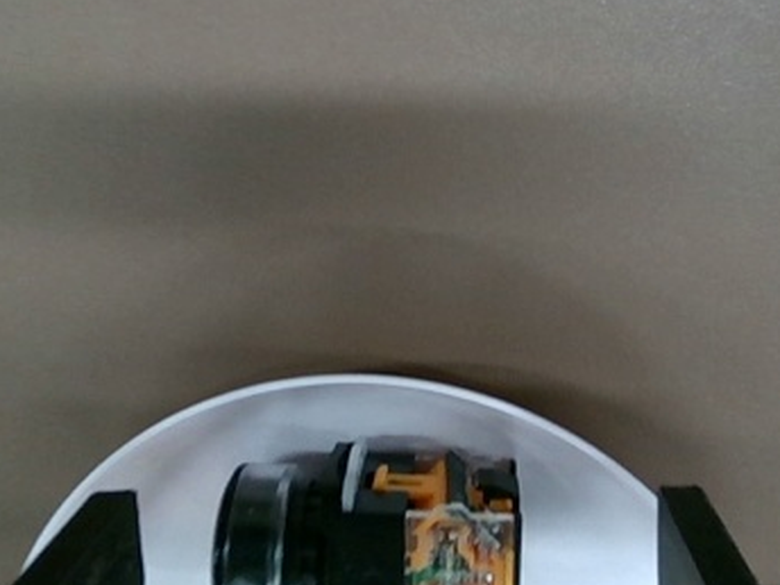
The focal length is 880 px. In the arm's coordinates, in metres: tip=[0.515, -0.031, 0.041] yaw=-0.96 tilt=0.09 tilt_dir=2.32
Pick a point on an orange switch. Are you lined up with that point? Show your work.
Orange switch: pixel (370, 549)
Going straight down, the gripper lands at: (423, 419)
Offset right in the picture ≈ -0.009 m
Offset up in the picture ≈ -0.022 m
Picture right, in the arm's axes = (cos(yaw), sin(yaw)) = (cos(-0.96), sin(-0.96)) = (0.574, -0.819)
Picture up, in the arm's axes = (-sin(yaw), cos(yaw)) = (0.819, 0.574)
Move = offset right × picture right + offset up × picture up = -0.009 × (0.574, -0.819) + (-0.022) × (0.819, 0.574) = (-0.023, -0.005) m
New position = tip + move = (0.515, -0.031) + (-0.023, -0.005) = (0.492, -0.036) m
Distance to move = √((-0.023)² + (-0.005)²) = 0.024 m
Lined up (within 0.02 m)? 0.024 ≥ 0.02, so no
